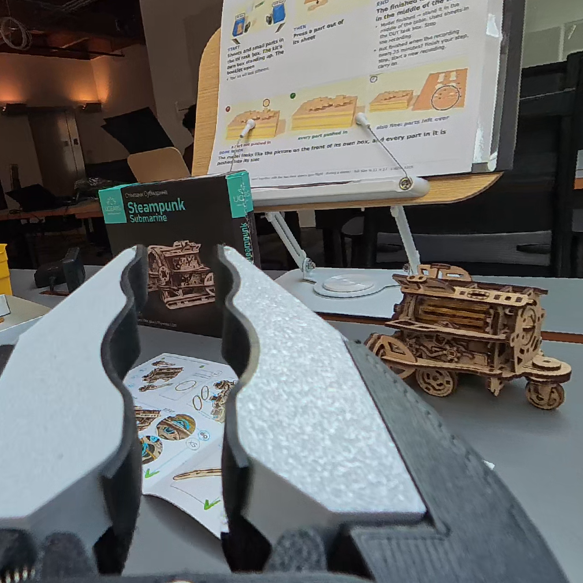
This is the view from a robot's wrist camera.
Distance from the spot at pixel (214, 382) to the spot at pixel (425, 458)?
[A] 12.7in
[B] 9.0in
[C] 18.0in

[A] 12.7in

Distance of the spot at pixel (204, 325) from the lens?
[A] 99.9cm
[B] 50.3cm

[B] 50.3cm

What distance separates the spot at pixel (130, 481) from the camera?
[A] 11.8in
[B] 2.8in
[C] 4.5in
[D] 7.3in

[B] 2.8in

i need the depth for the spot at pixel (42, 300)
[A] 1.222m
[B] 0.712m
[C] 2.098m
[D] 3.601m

[B] 0.712m

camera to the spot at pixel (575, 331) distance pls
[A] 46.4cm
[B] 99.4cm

[A] 46.4cm

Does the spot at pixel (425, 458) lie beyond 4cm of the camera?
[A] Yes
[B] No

[A] Yes

